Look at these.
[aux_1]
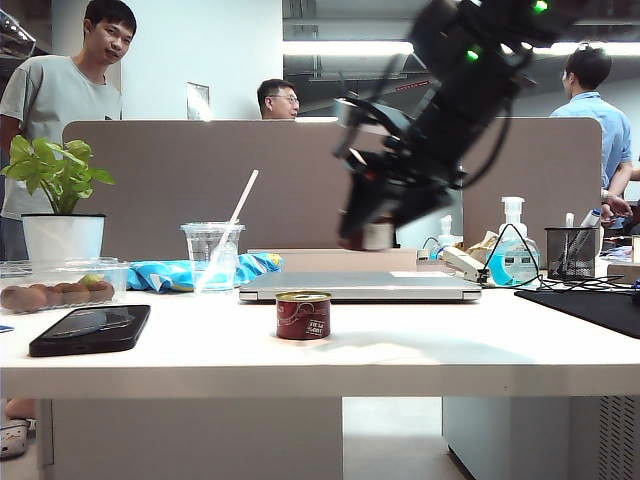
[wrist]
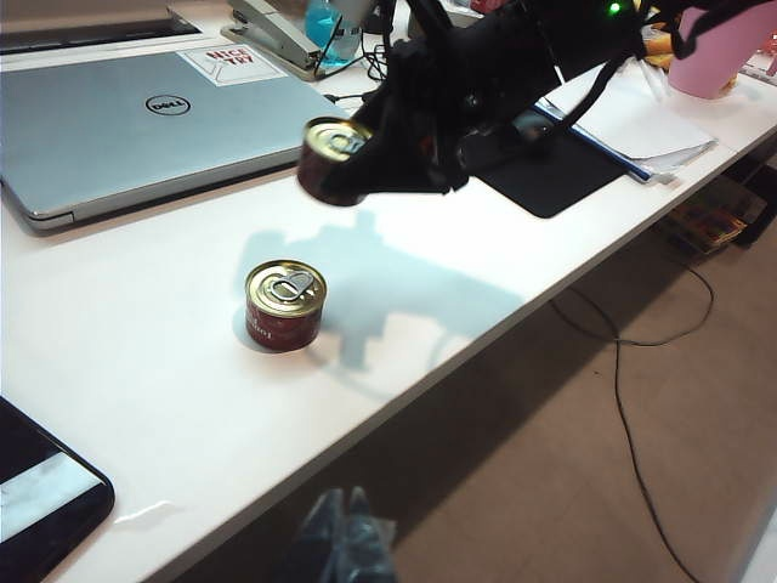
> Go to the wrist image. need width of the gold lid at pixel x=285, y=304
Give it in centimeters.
5.3 centimetres.
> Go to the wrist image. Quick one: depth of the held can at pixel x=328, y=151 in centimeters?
34.9 centimetres.
